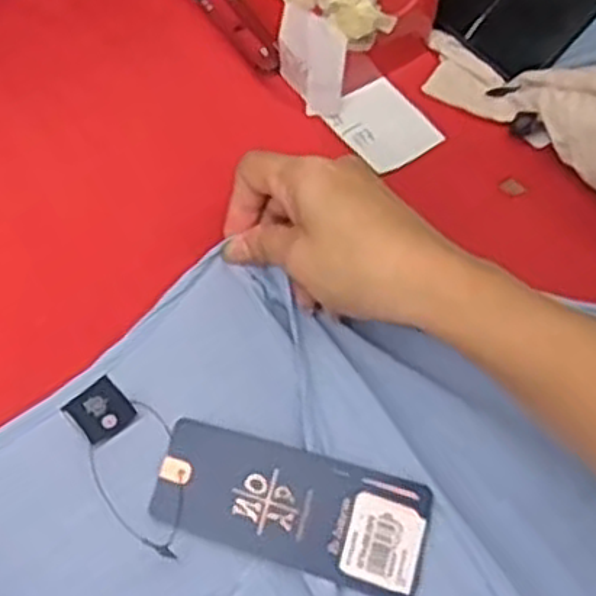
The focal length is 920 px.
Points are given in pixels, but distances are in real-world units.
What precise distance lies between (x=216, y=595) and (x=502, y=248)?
0.243 meters

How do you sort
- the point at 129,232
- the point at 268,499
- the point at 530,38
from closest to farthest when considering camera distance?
the point at 268,499
the point at 129,232
the point at 530,38

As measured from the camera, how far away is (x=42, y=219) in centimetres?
48.9

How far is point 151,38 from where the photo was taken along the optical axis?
1.745ft

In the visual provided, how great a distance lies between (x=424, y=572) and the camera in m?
0.424

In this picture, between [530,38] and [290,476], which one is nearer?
[290,476]

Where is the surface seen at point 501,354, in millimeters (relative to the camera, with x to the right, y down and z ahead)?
(83, 22, 397)

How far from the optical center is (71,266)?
0.485 meters

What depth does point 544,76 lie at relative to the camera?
0.515 m

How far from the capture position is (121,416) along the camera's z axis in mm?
424

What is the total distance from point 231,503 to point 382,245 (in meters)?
0.133

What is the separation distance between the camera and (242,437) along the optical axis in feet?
1.424

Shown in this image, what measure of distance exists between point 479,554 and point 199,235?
0.675 feet

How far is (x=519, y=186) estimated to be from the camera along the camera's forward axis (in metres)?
0.530

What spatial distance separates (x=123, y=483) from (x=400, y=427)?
13.1cm

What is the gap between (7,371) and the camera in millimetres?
465

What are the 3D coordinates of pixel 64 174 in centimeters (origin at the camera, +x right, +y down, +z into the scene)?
(-12.9, -6.8, 49.6)

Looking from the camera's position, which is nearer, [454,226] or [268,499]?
[268,499]

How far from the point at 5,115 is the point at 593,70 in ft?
1.053

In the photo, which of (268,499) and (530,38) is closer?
(268,499)

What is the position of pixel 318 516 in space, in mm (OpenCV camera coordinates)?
(8, 95, 422)

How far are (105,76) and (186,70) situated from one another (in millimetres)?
48

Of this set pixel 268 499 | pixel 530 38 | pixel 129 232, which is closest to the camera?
pixel 268 499
